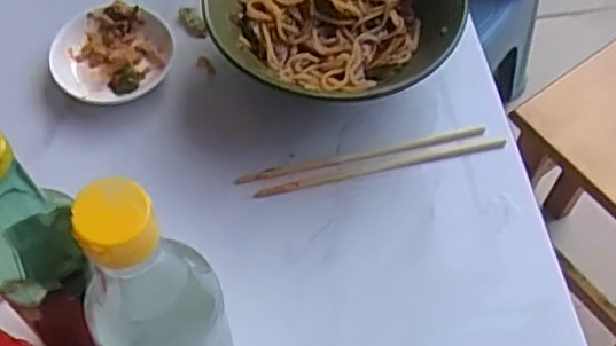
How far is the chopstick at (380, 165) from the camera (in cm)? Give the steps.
Opposite edges: (255, 192), (506, 139)
Real span: about 19.2 cm
Span in the image = sqrt((506 - 255)^2 + (192 - 139)^2) = 257 px
Focal length: about 760 px
Depth = focal length * real span / span in the image = 760 * 19.2 / 257 = 56.8 cm
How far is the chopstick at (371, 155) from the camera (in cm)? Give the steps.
Opposite edges: (234, 181), (485, 130)
Real span: about 19.4 cm
Span in the image = sqrt((485 - 234)^2 + (181 - 130)^2) = 256 px
Depth = focal length * real span / span in the image = 760 * 19.4 / 256 = 57.6 cm
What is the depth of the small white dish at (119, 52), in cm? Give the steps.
Opposite edges: (48, 53), (174, 52)
Real span: about 10.0 cm
Span in the image = sqrt((174 - 48)^2 + (53 - 52)^2) = 126 px
Depth = focal length * real span / span in the image = 760 * 10.0 / 126 = 60.3 cm
